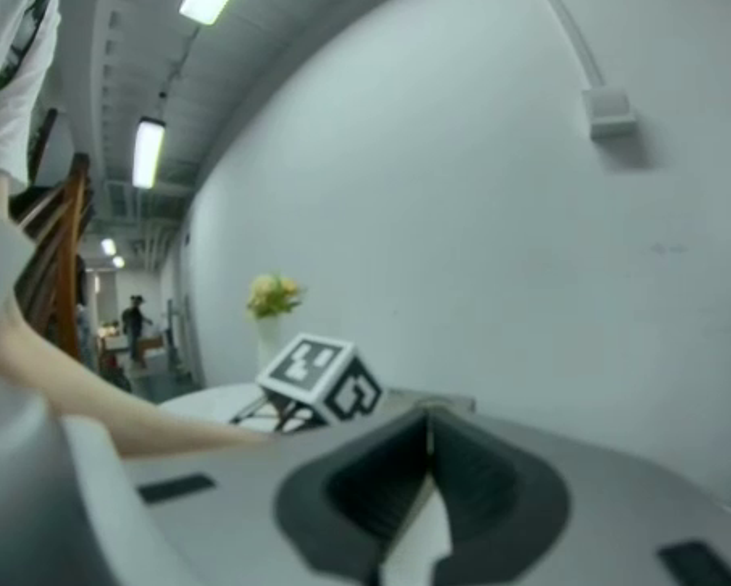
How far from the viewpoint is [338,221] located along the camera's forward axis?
0.75 metres

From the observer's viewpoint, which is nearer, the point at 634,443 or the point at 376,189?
the point at 634,443

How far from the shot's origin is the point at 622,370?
25.8 cm

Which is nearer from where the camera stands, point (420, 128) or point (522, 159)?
point (522, 159)

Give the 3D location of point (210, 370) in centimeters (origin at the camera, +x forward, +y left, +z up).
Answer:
(221.7, 151.2, -72.6)

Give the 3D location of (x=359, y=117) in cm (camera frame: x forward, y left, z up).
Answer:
(68.7, 4.6, 55.9)

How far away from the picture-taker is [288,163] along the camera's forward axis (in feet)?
3.25

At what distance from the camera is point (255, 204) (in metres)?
1.22

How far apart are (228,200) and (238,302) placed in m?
0.72

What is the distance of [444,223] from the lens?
49.7cm

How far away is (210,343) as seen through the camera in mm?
2075

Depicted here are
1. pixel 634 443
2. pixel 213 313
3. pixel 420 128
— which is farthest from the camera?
pixel 213 313

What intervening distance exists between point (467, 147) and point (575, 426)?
2.054ft

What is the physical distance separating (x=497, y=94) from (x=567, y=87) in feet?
0.50

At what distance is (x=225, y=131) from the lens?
1906 millimetres

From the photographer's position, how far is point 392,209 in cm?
59.7

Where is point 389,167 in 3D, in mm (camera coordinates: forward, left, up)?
(602, -53, 335)

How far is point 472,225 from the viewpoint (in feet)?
1.49

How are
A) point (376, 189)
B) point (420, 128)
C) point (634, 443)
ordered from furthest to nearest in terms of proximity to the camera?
point (376, 189) → point (420, 128) → point (634, 443)

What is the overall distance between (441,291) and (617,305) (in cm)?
35.0

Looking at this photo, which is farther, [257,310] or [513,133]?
[257,310]

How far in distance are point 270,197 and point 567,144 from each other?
1143 millimetres

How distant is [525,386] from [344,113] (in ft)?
3.15
